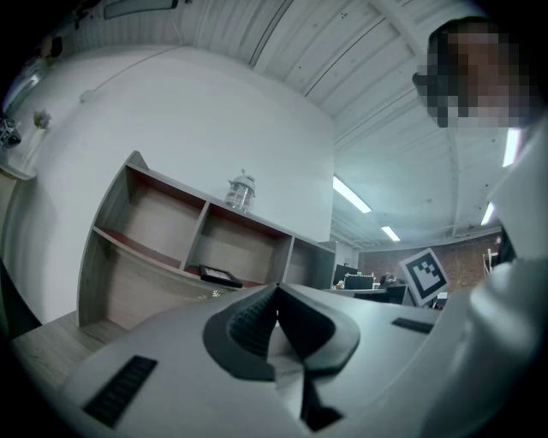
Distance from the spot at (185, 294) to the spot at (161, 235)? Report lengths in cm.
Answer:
My estimate is 22.3 cm.
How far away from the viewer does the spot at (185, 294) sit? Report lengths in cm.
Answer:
About 35.5 cm.
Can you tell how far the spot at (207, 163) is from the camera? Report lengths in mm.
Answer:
503 mm from the camera.
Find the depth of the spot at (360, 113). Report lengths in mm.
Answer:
It's 1121 mm away.
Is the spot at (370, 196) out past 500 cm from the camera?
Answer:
No
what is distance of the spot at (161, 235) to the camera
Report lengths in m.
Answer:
0.369 m from the camera.
